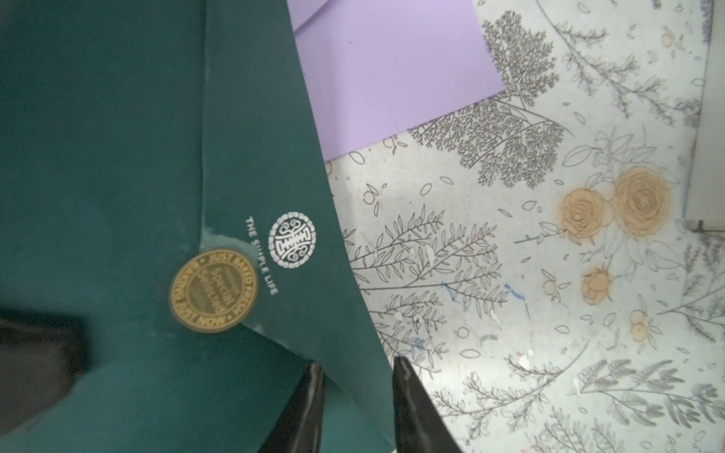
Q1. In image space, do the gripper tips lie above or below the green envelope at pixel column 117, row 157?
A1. Below.

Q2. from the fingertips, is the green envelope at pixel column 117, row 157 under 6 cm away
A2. No.

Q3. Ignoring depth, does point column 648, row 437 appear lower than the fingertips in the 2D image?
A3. Yes.

